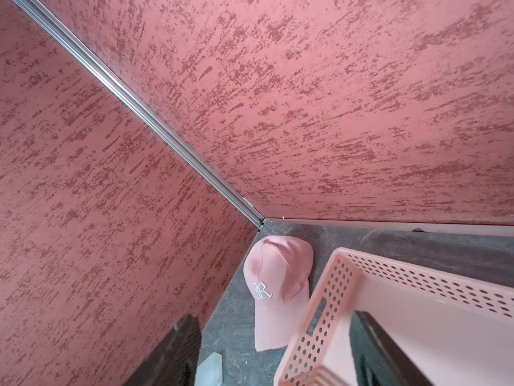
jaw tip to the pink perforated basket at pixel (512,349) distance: 15.4 inches
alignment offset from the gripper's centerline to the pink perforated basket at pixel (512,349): right by 11.8 inches and down by 8.6 inches
